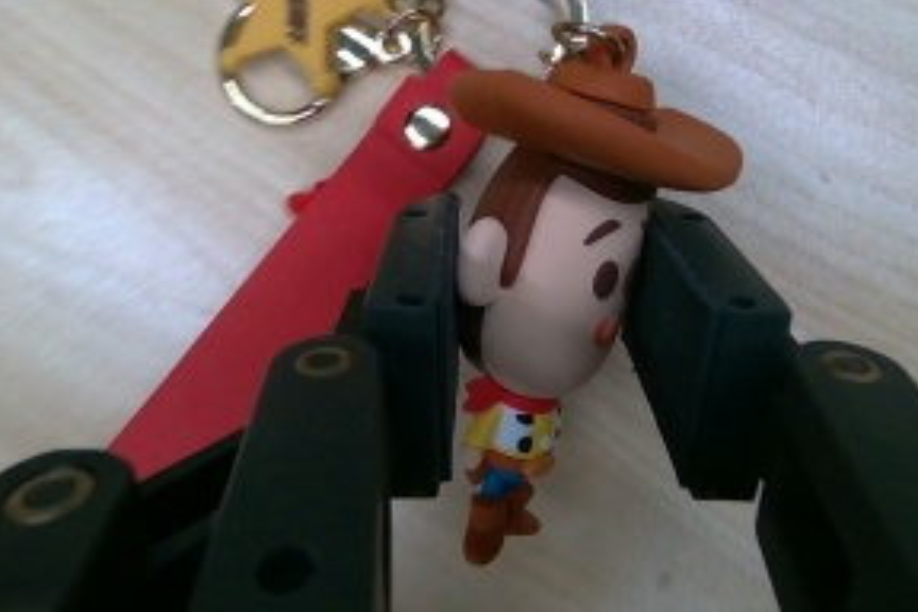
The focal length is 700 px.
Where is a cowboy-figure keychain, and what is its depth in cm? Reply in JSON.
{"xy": [607, 148], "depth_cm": 7.8}
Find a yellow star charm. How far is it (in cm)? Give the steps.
Position in the image: (304, 1)
Edges: (256, 6), (390, 6)
Apparent span = 390 - 256 = 134 px
Physical span ~ 2.3 cm
Distance = focal length * physical span / apparent span = 700 * 2.3 / 134 = 12.0 cm
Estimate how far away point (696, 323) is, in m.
0.08
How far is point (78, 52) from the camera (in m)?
0.12
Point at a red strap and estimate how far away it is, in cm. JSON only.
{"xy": [282, 310], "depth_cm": 11.6}
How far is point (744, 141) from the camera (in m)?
0.12
